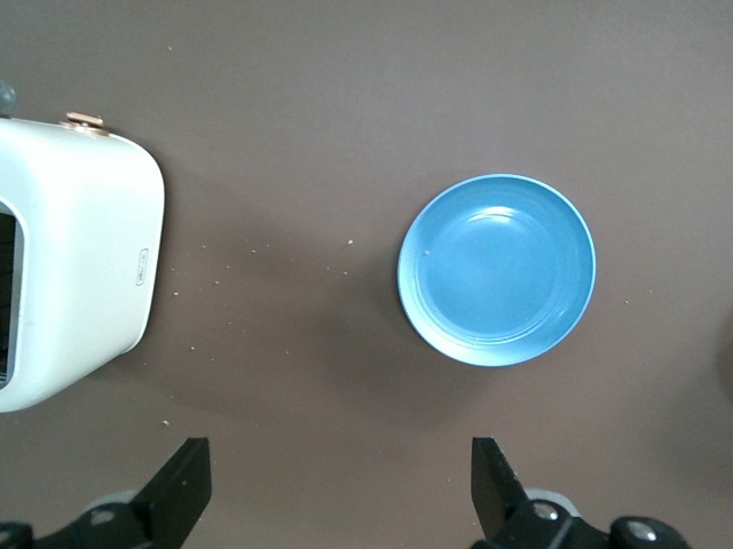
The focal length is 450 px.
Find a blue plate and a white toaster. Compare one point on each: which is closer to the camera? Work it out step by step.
Blue plate: at (497, 268), depth ≈ 46.2 cm
White toaster: at (80, 188), depth ≈ 32.6 cm
Depths: 32.6 < 46.2
Closer to the camera: white toaster
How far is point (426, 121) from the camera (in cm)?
43.9
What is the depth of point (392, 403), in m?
0.505
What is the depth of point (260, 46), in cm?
42.7
